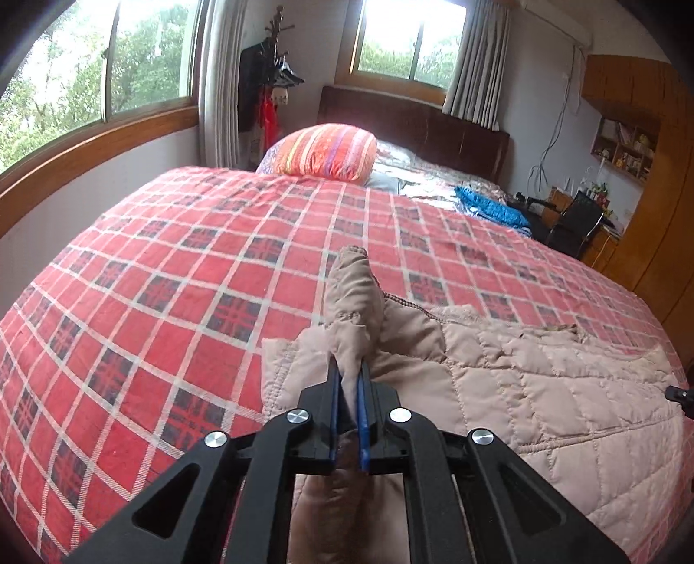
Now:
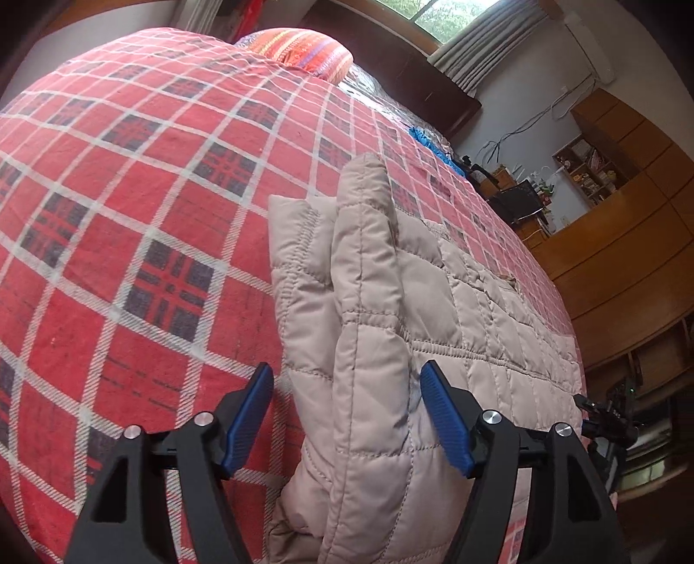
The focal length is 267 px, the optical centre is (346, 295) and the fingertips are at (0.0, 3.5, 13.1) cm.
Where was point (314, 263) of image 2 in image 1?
[285, 399]
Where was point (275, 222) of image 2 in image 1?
[263, 365]
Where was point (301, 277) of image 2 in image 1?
[274, 414]
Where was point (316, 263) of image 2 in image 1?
[287, 399]
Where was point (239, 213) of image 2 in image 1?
[245, 358]
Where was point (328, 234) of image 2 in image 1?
[304, 366]
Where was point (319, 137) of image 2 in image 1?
[327, 254]
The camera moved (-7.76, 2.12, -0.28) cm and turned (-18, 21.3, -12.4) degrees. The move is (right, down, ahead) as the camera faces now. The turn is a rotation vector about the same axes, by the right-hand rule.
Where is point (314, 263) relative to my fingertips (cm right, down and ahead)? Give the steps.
In image 1: (285, 399)
Lens distortion: small
Corrected for the turn = (285, 399) rotated by (18, -21.3, 12.4) degrees = (158, 292)
Disparity in x = 158 − 314 = -156 px
Pixels from centre = 158 − 346 = -188 px
Depth = (focal length × move right − pixels from centre × move ahead) / disparity = (267 × (-7.76) − (-188) × (-0.28)) / (-156) = (-2071.92 − 52.64) / (-156) = -2124.56 / (-156) = 13.6 cm
Right of the camera = (x − centre x) × depth / focal length = (314 − 346) × 13.6 / 267 = -1.6 cm
Down from the camera = (y − centre y) × depth / focal length = (263 − 295) × 13.6 / 267 = -1.6 cm
From the fingertips = (right, down, depth) − fingertips = (-1.6, -1.6, 13.6) − (0.0, 3.5, 13.1) = (-1.6, -5.1, 0.5) cm
Would closing now pinch that exact spot? no
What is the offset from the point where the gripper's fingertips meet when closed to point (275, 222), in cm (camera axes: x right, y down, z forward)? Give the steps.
In image 1: (263, 365)
Lens distortion: small
Corrected for the turn = (263, 365) rotated by (18, -21.3, 12.4) degrees = (130, 250)
Disparity in x = 130 − 275 = -145 px
Pixels from centre = 130 − 346 = -216 px
Depth = (focal length × move right − pixels from centre × move ahead) / disparity = (267 × (-7.76) − (-216) × (-0.28)) / (-145) = (-2071.92 − 60.48) / (-145) = -2132.4 / (-145) = 14.7 cm
Right of the camera ≈ -4.1 cm
Down from the camera ≈ -4.2 cm
From the fingertips = (right, down, depth) − fingertips = (-4.1, -4.2, 14.7) − (0.0, 3.5, 13.1) = (-4.1, -7.7, 1.6) cm
Would closing now pinch that exact spot? no
